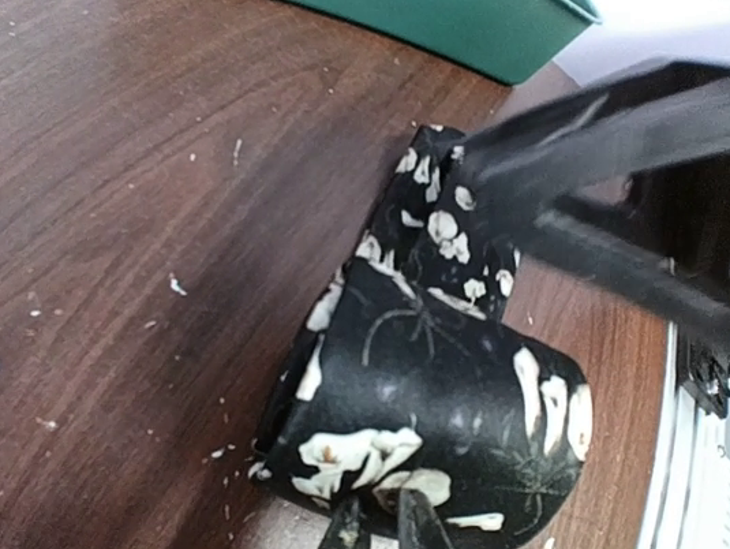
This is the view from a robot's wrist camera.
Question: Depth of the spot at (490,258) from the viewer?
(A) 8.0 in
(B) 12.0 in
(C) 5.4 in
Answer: (A) 8.0 in

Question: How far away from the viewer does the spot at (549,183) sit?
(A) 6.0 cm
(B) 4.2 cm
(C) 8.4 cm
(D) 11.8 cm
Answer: (C) 8.4 cm

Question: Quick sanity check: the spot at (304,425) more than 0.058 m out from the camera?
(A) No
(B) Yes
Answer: (B) Yes

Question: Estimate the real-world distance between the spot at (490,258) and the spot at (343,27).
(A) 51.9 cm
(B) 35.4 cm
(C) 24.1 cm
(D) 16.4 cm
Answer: (D) 16.4 cm

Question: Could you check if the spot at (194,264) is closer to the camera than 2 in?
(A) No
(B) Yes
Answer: (A) No

